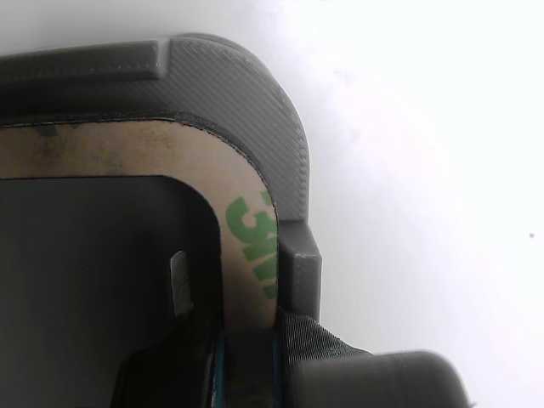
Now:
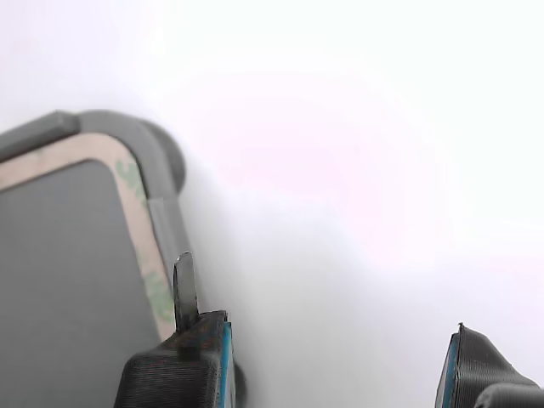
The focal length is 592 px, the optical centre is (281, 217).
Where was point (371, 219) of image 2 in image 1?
[499, 263]
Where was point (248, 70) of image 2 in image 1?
[423, 24]
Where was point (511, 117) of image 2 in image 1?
out of view
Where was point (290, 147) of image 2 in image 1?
[442, 148]
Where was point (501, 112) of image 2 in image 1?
out of view
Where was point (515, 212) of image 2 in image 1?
out of view
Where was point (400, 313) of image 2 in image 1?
[483, 371]
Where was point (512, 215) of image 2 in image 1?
out of view
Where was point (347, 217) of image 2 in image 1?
[474, 254]
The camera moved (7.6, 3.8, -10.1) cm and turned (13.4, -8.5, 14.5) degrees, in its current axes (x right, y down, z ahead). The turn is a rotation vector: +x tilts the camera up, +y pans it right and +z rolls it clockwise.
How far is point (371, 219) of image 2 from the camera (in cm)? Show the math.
Match in image 1: (499, 263)
Lens distortion: too large to triangulate
Estimated depth ~ 28.9 cm
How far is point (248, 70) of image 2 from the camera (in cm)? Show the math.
Match in image 1: (423, 24)
Lens distortion: too large to triangulate
Estimated depth ~ 27.9 cm
